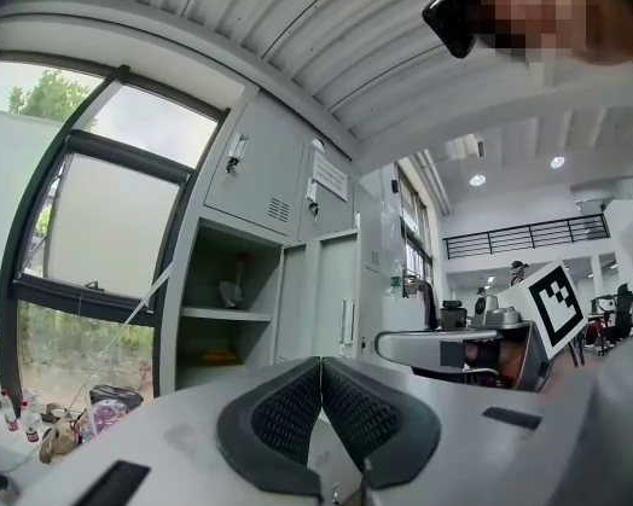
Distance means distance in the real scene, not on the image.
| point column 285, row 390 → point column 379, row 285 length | 0.915m |
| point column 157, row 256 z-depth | 0.819m |
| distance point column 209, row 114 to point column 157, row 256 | 1.160m |
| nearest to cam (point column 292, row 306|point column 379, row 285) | point column 292, row 306 |
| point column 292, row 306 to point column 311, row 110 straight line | 1.609m |
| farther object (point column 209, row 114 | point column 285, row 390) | point column 209, row 114 |
